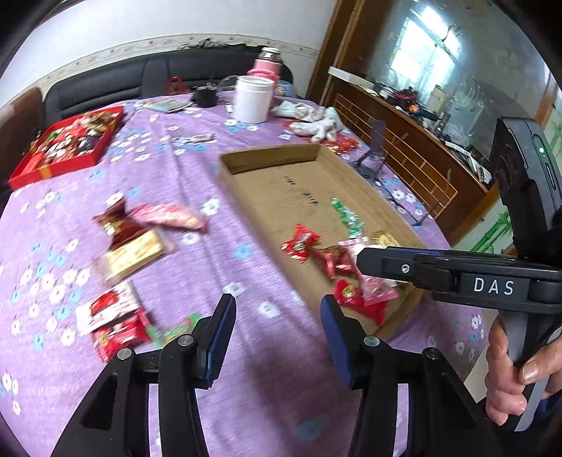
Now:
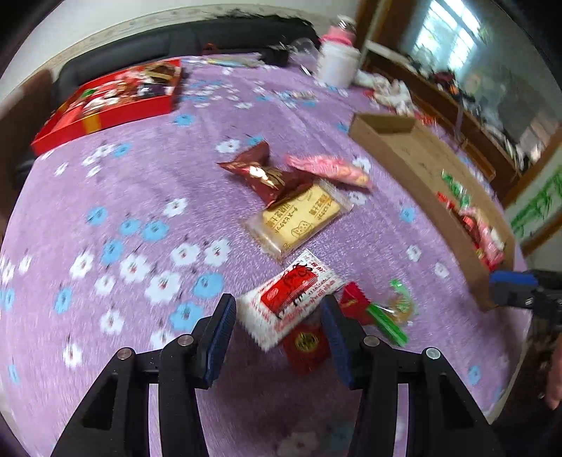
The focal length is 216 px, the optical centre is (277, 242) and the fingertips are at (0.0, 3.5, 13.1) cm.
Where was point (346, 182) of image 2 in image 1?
[177, 226]
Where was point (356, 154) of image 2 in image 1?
[211, 195]
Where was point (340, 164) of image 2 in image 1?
[172, 210]
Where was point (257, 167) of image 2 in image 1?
[107, 220]
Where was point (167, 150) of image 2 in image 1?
[80, 202]
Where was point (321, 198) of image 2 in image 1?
[148, 241]
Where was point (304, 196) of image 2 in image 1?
[136, 240]
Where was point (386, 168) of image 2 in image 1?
[236, 207]
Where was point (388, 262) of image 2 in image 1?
[195, 296]
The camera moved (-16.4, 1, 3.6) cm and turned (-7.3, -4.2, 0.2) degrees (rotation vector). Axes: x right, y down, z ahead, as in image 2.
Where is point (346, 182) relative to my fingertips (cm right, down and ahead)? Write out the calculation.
In image 1: (177, 226)
Lens distortion: too large to triangulate
Depth ≈ 19.4 cm
Right of the camera ≈ 6.6 cm
Down from the camera ≈ -5.7 cm
From the fingertips = (right, down, depth) − fingertips = (6.6, -5.7, 19.4) − (0.0, 3.5, 13.1) = (6.6, -9.2, 6.3) cm
Is that point where the fingertips would close? no
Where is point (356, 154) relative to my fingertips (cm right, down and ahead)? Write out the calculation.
In image 1: (211, 195)
Lens distortion: too large to triangulate
Depth ≈ 23.7 cm
Right of the camera ≈ 9.7 cm
Down from the camera ≈ -10.8 cm
From the fingertips = (right, down, depth) − fingertips = (9.7, -10.8, 23.7) − (0.0, 3.5, 13.1) = (9.7, -14.3, 10.6) cm
Is that point where the fingertips would close? no
